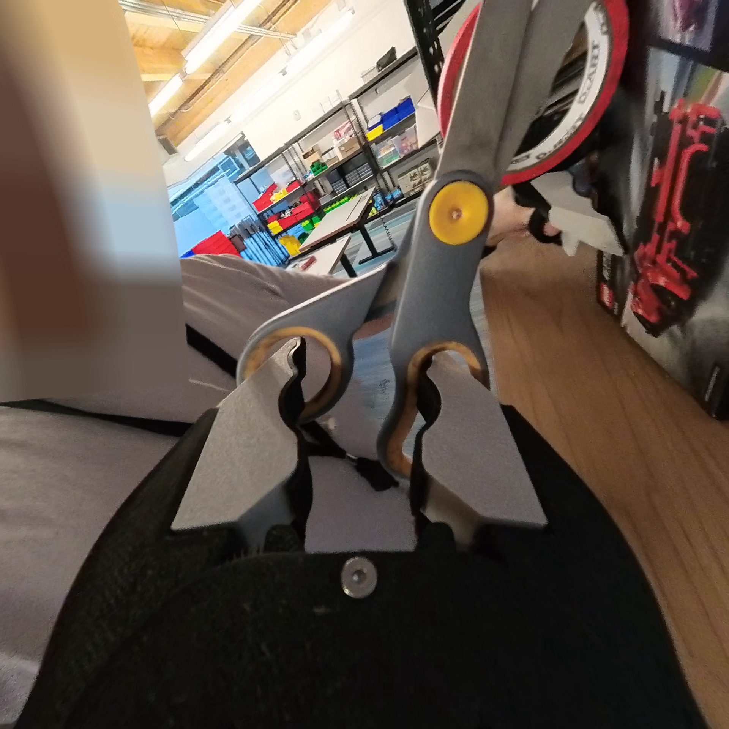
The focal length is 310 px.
**Question:** Going by depth from the camera, is the surface at (710, 222) the nearer one relative to the surface at (349, 203)?
**Answer:** yes

**Question:** What's the camera's distance to the surface at (375, 278) (millimeters)?
**Answer:** 108 mm

**Question:** Depth of the surface at (335, 464) from the viewer (millimeters)?
**Answer:** 307 mm

**Question:** From this vantage point, how far off is the surface at (157, 60) (millimeters)?
**Answer:** 4126 mm

**Question:** how far away is the surface at (292, 349) from the camera in this shot
Report lengths in millimeters.
**Answer:** 120 mm

**Question:** What's the z-distance of the surface at (250, 53) from the camera (millimeters)?
**Answer:** 4897 mm

